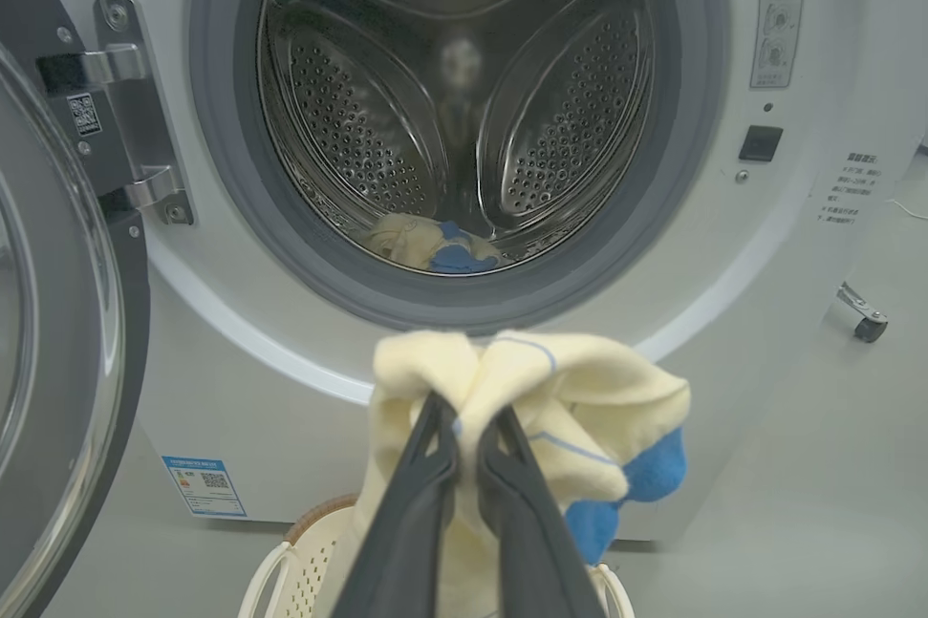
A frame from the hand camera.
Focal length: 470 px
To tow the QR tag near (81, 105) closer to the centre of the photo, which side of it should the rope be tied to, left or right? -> Right.
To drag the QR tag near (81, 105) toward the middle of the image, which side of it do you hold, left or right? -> Right.
